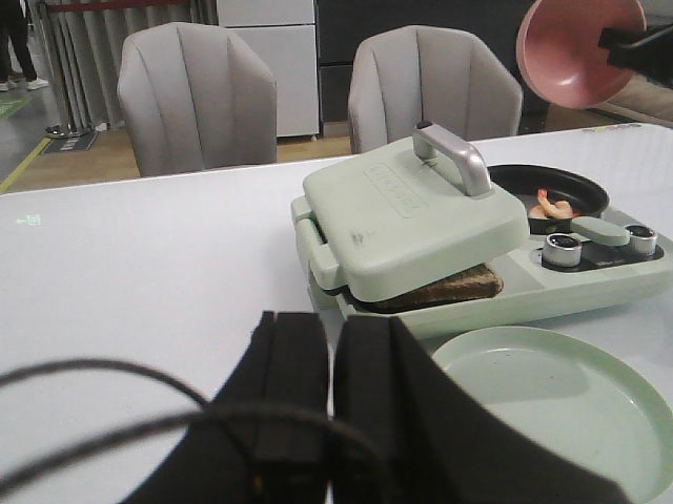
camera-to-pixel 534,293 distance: 46.3 centimeters.
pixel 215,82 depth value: 169.1 centimeters.
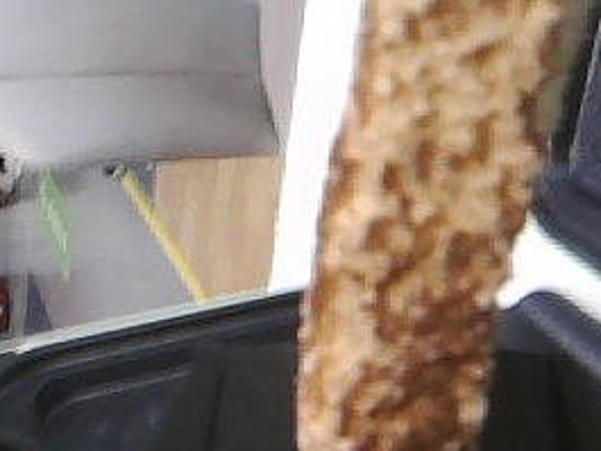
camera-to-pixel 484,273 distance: 8.3 centimeters.
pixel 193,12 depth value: 149.0 centimeters.
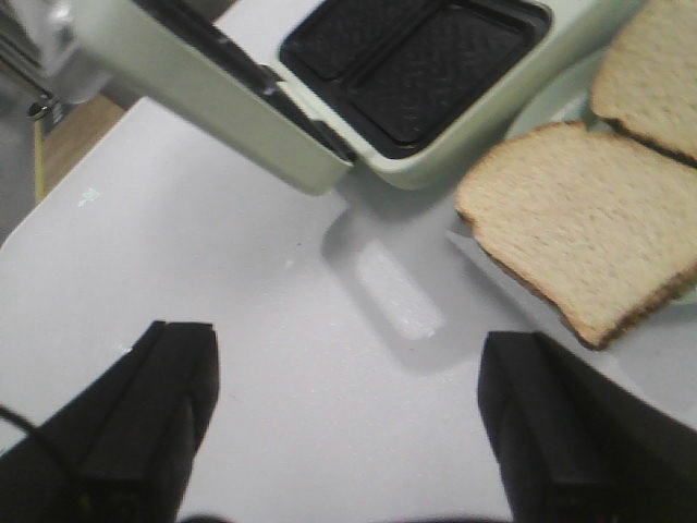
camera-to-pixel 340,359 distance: 36.6 centimeters.
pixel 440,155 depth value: 34.0 centimeters.
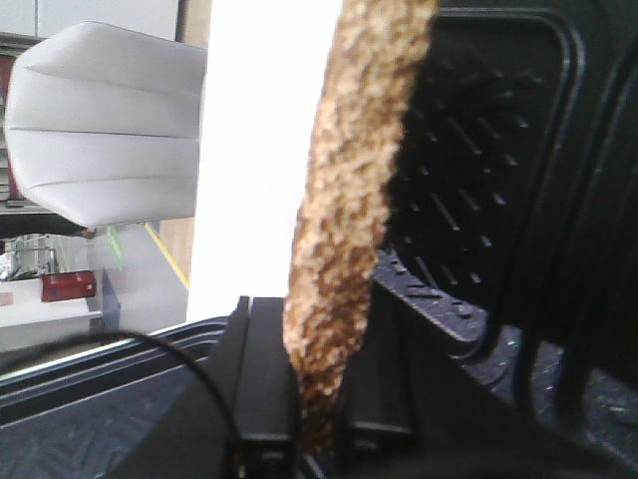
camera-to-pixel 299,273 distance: 8.4 centimeters.
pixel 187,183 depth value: 134.6 centimeters.
